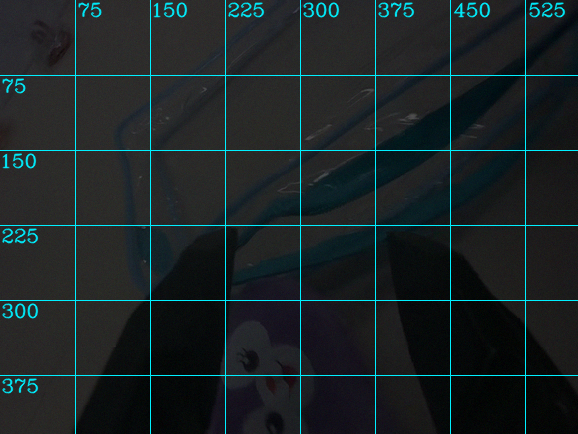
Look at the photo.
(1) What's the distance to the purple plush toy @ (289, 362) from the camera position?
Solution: The purple plush toy @ (289, 362) sits about 11.2 centimetres away.
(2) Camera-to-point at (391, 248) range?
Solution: That's 9.7 centimetres.
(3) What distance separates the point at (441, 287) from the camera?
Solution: Around 7.1 centimetres.
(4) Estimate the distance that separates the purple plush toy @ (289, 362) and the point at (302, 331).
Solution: Just about 1.0 centimetres.
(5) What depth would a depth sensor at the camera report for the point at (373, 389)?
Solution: Roughly 11.1 centimetres.
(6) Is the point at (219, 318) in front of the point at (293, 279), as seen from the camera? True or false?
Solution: true
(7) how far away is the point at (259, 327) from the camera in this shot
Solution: Roughly 12.0 centimetres.
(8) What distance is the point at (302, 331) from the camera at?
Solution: 11.6 centimetres, roughly.
